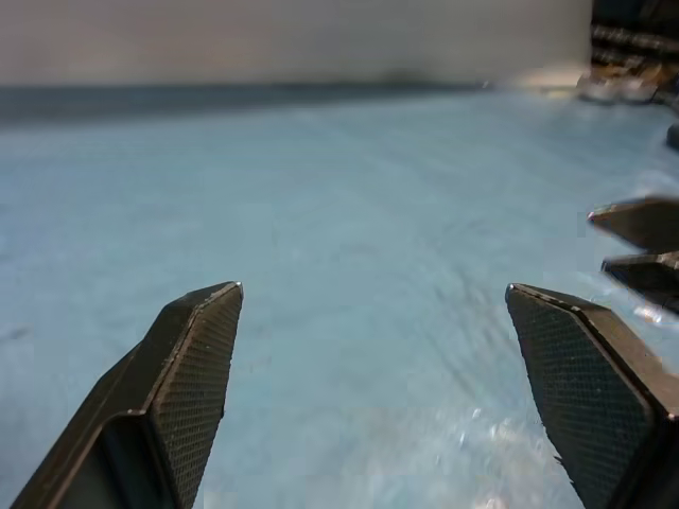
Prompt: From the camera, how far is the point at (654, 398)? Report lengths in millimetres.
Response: 61 mm.

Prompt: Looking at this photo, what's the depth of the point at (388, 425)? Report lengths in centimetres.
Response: 18 cm.

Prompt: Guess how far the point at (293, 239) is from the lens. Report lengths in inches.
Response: 12 in.

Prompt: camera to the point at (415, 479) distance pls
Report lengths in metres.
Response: 0.16 m.

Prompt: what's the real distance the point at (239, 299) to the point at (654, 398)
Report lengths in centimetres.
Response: 8 cm.

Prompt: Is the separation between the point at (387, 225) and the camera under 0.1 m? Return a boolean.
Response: False

